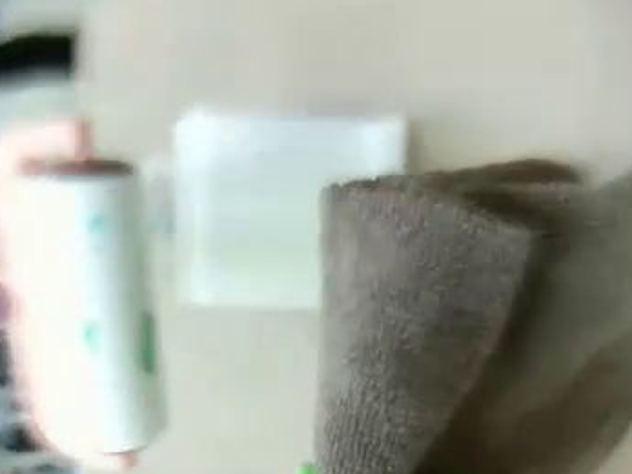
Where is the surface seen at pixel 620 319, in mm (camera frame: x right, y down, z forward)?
(134, 33, 270)

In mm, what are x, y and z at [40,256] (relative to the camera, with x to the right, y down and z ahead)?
(-92, 5, 209)

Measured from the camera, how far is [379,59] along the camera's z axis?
14.62 inches

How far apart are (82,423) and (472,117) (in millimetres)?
233

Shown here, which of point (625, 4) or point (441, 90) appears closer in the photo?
point (625, 4)

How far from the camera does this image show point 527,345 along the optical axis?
0.308 metres

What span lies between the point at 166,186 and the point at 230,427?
21.3 centimetres

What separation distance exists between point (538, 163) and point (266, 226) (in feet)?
0.483

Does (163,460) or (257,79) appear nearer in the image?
(257,79)

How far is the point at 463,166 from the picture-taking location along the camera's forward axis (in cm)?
33.4

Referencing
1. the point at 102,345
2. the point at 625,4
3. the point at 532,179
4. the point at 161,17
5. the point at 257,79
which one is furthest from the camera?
the point at 161,17

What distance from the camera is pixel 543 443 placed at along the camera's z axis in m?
0.300

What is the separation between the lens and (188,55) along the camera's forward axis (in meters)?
0.526

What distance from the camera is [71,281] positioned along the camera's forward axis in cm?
21.1

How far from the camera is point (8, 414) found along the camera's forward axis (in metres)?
1.809

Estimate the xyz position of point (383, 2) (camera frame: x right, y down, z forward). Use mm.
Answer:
(41, -133, 365)

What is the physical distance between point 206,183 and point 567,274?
0.625 ft

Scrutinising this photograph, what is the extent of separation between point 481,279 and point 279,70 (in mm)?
336

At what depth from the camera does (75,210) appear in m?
0.206

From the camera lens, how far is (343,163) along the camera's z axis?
36.1 centimetres

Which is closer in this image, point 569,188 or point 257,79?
point 569,188

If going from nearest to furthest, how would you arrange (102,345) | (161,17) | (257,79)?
1. (102,345)
2. (257,79)
3. (161,17)

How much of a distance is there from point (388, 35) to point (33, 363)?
258mm
